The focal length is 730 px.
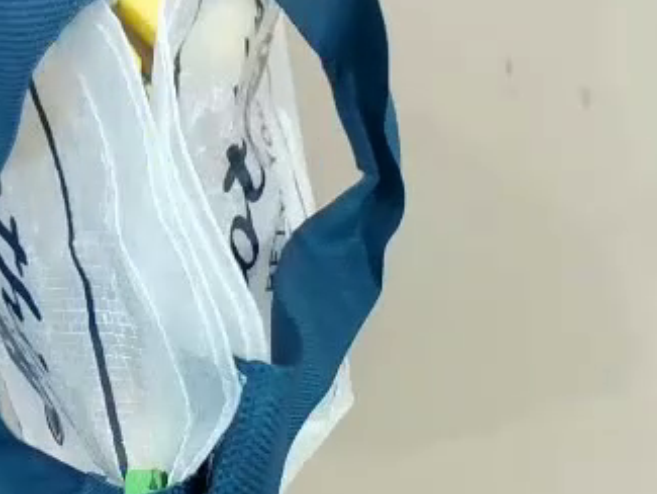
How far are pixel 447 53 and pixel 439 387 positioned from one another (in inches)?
7.77

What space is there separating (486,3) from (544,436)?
0.276 m

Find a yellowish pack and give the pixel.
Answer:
(142, 7)

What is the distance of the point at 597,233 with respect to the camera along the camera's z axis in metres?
0.455

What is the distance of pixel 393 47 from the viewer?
405 mm

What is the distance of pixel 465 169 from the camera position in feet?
1.394

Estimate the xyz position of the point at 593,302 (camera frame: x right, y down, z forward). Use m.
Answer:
(0.175, 0.032, 0.461)

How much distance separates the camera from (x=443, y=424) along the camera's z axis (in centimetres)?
44.3

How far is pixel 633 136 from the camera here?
45.5 centimetres

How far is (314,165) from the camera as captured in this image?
0.399 meters

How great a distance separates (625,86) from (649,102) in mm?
23

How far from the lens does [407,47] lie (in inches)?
16.04

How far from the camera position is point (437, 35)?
411mm

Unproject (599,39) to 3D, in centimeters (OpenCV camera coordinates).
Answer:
(17.6, -13.5, 44.0)

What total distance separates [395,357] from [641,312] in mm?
185
